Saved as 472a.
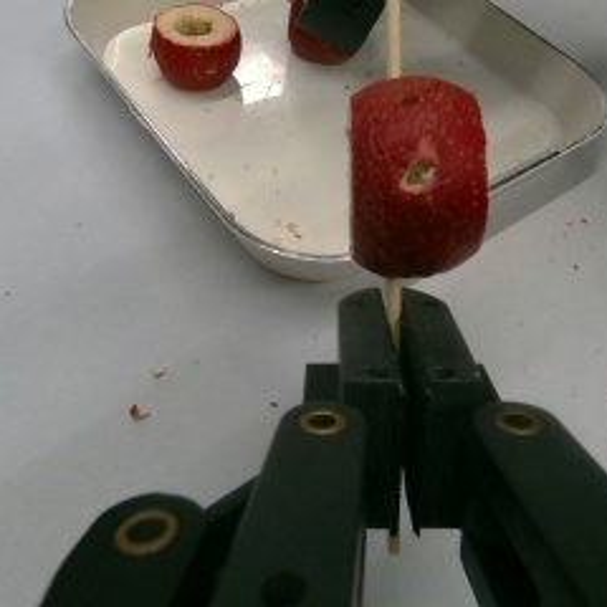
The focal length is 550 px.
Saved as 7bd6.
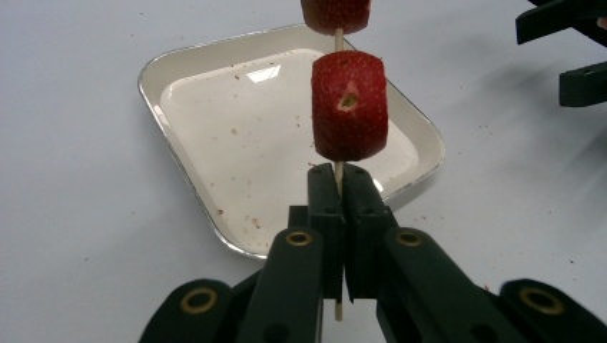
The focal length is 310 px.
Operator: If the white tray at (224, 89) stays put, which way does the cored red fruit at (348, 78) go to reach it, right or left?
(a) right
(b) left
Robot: b
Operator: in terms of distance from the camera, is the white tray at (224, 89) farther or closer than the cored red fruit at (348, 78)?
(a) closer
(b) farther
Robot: b
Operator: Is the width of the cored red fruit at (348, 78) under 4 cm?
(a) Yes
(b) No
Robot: a
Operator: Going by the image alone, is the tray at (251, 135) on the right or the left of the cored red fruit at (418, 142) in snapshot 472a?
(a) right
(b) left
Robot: b
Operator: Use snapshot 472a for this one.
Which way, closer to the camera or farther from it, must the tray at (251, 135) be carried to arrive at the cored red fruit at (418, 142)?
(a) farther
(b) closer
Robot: b
